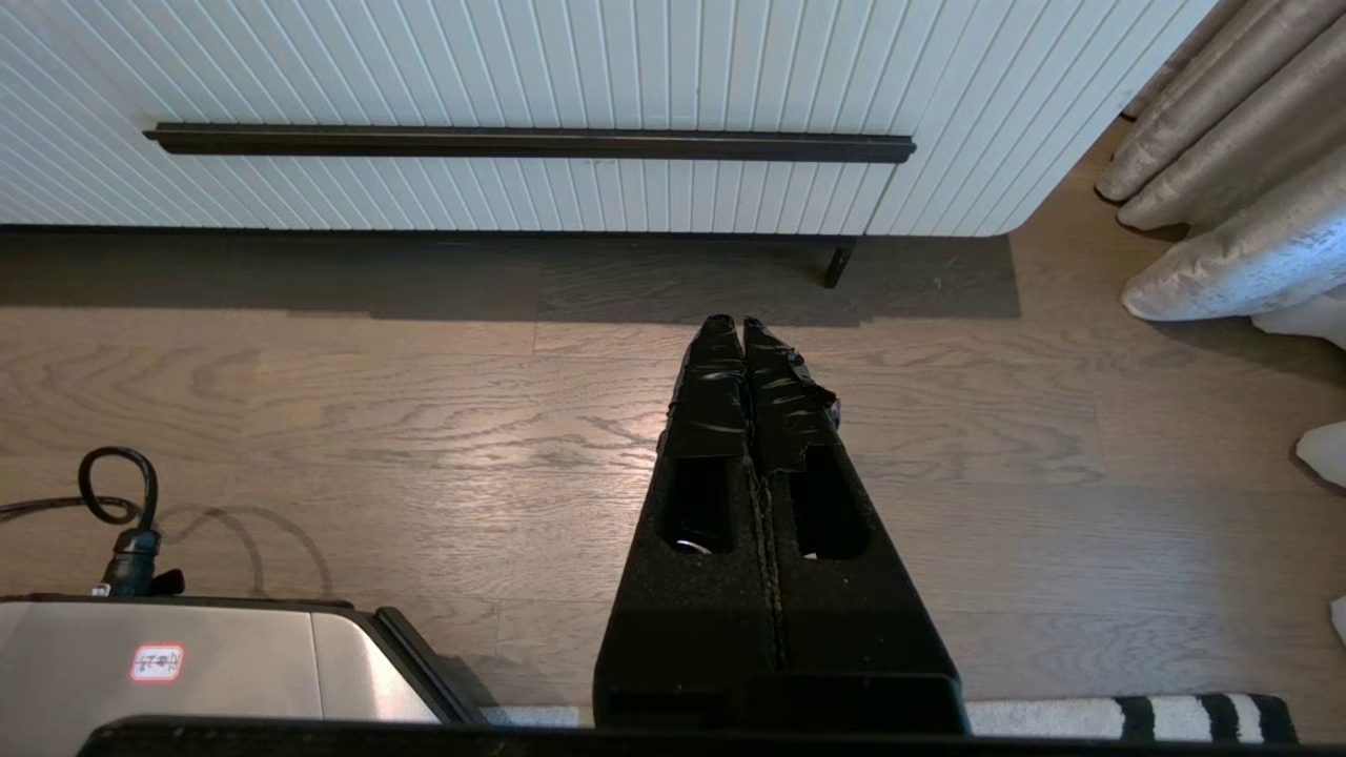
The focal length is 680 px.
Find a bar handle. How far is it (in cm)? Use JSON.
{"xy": [532, 143], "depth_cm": 52.6}
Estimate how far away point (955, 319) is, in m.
0.76
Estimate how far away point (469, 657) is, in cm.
65.0
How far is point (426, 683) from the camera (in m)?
0.42
